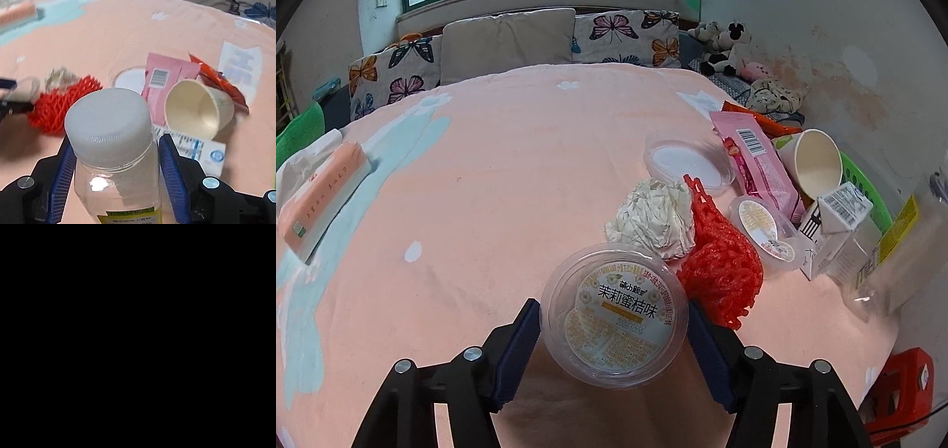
Range to the table at pixel (101, 29)? 49.1 centimeters.
Range to the surface at (76, 12)? 55.5 centimeters.
Range to the surface at (21, 121)? 30.7 centimeters.
Range to the surface at (75, 150)? 10.0 centimeters.
Range to the surface at (261, 191)? 24.0 centimeters.
Range to the surface at (10, 126)? 30.1 centimeters.
Compute the depth of the surface at (61, 133) in camera coordinates. 29.7 centimeters.
For this image, determine the depth of the surface at (115, 6). 57.5 centimeters.
